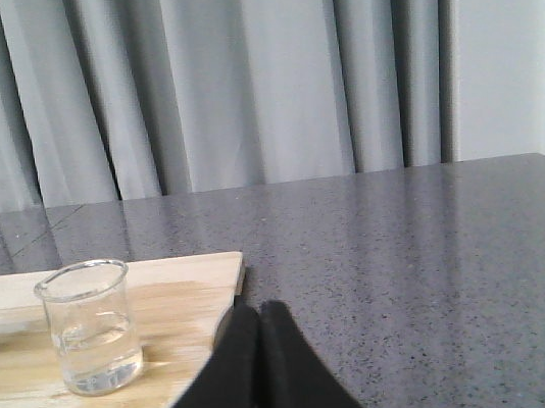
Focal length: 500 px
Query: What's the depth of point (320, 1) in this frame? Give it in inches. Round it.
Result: Approx. 27 inches.
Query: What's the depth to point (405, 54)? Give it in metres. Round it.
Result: Approx. 0.71 metres.
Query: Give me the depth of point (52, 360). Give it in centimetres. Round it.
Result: Approx. 31 centimetres.
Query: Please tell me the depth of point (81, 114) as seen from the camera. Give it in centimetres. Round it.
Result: Approx. 74 centimetres.
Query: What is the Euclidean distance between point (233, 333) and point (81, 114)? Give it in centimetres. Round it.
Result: Approx. 71 centimetres.
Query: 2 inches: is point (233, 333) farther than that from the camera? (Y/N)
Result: Y.
